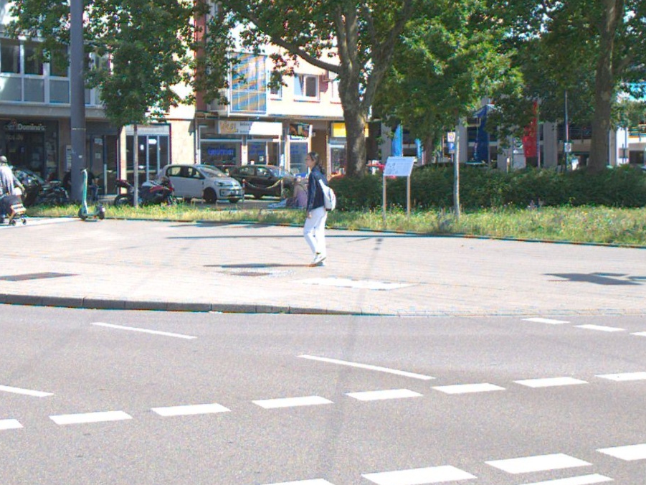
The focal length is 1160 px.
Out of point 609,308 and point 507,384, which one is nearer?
point 507,384

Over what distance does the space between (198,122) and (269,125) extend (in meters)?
5.11

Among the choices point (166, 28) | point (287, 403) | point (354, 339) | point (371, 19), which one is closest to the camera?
point (287, 403)

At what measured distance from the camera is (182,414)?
7.02 meters

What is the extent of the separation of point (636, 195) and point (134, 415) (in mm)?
31592

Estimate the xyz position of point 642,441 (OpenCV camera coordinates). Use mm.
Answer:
(1709, 1014, 6459)

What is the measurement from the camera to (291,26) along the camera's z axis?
37.4 metres

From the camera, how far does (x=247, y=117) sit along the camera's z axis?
5531 cm

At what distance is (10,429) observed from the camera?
21.5ft

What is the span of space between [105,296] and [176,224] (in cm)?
1178

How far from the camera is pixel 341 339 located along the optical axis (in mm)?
10340

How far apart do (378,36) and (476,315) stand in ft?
102

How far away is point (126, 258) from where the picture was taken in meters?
18.5

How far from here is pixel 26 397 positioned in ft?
24.5

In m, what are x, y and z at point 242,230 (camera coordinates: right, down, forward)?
(-1.61, -0.23, 23.11)

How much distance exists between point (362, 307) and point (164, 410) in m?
5.80

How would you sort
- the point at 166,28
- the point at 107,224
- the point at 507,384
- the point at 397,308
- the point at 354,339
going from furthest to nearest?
1. the point at 166,28
2. the point at 107,224
3. the point at 397,308
4. the point at 354,339
5. the point at 507,384

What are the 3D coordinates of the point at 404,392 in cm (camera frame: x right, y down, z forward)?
(54, 94, 782)

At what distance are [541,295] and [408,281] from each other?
199 centimetres

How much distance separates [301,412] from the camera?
7100 mm

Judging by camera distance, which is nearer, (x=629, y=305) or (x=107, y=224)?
(x=629, y=305)

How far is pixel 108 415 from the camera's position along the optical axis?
6.96 metres
